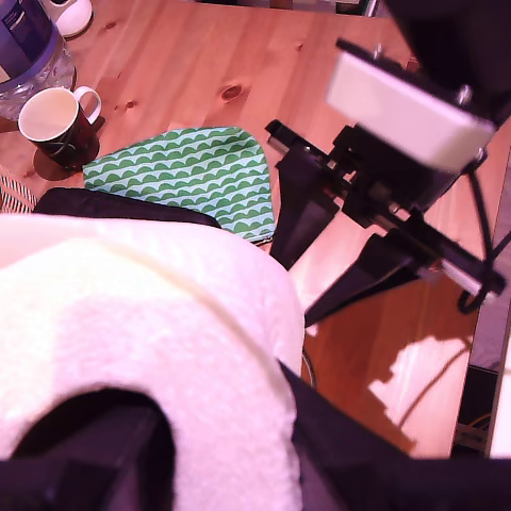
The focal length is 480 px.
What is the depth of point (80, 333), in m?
0.104
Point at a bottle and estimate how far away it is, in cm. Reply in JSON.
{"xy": [2, 47], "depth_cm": 59.8}
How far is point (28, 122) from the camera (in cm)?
62.2
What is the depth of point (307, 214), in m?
0.295
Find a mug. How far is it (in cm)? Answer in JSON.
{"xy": [54, 122], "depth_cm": 63.2}
